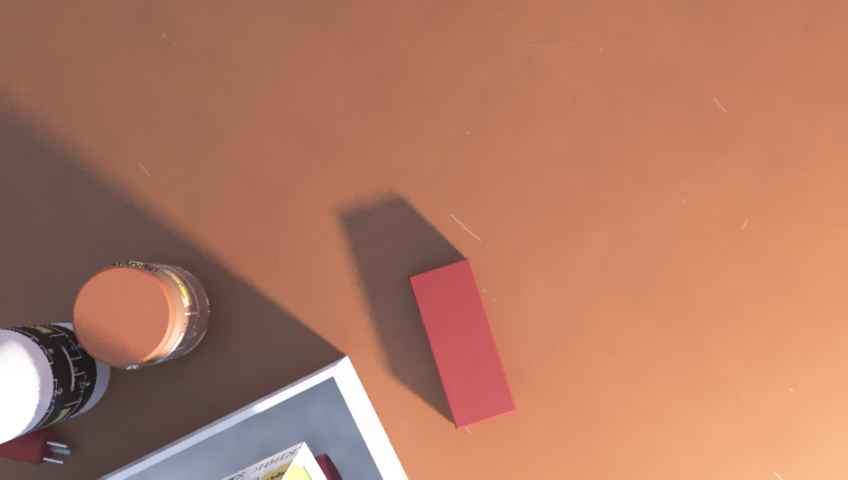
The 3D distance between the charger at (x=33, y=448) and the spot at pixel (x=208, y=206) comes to 9.1 inches.
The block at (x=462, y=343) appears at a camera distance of 37.1 inches.
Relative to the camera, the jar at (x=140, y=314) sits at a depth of 33.0 inches.
